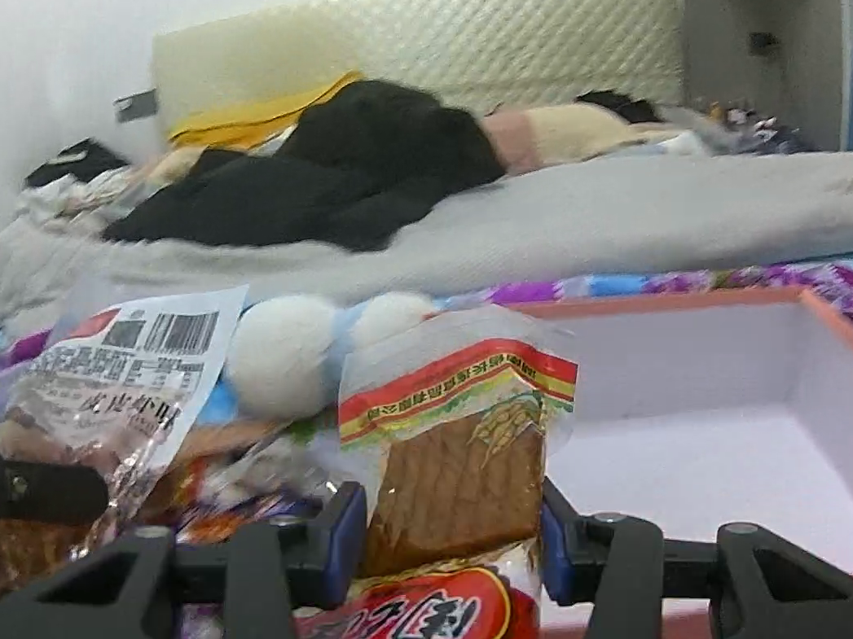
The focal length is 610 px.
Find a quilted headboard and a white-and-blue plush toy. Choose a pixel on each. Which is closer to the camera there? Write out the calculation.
Quilted headboard: pixel (488, 42), depth ≈ 179.7 cm
White-and-blue plush toy: pixel (289, 347), depth ≈ 53.7 cm
Comparison: 53.7 < 179.7
Closer to the camera: white-and-blue plush toy
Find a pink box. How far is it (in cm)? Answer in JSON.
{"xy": [718, 406], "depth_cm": 51.1}
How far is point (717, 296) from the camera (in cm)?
46.7
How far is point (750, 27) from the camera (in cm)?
180.5
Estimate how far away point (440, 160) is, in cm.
99.0
